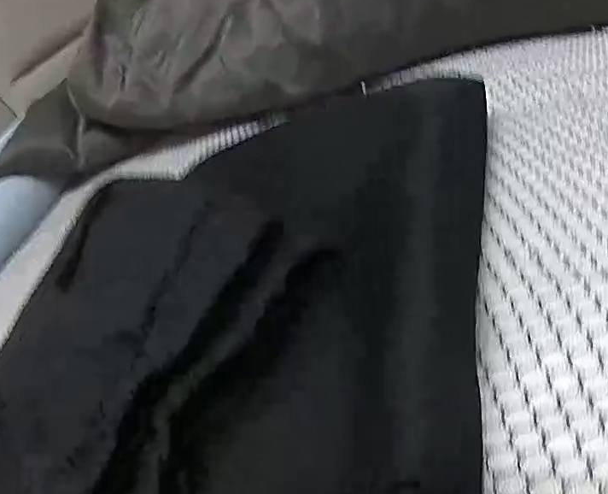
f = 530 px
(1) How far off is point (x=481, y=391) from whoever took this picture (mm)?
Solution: The distance between the lens and point (x=481, y=391) is 183 mm.
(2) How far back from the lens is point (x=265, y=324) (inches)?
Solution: Point (x=265, y=324) sits 8.6 in from the camera.
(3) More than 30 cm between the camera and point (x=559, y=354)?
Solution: no
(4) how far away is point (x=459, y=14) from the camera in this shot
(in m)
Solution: The z-distance from the camera to point (x=459, y=14) is 0.433 m.
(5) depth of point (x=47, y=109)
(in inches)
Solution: From the lens, point (x=47, y=109) is about 33.8 in away.
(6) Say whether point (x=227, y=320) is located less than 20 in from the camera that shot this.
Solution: yes
